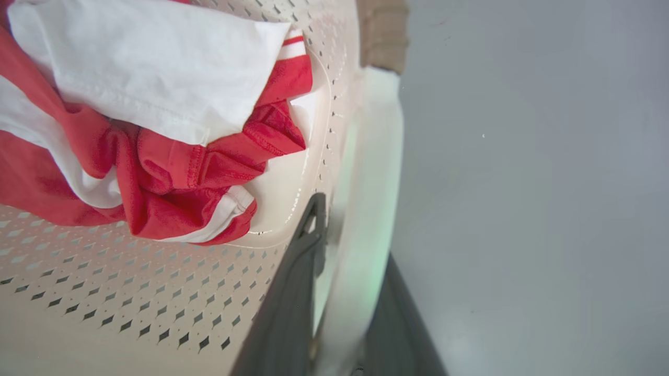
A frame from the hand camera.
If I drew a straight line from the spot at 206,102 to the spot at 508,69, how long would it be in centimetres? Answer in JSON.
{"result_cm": 30.0}
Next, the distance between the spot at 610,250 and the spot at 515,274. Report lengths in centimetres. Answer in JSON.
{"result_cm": 11.8}
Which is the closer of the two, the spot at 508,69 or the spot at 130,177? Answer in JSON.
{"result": "spot at 130,177"}
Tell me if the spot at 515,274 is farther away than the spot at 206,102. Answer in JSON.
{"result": true}
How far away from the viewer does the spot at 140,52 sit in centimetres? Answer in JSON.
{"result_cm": 15.1}
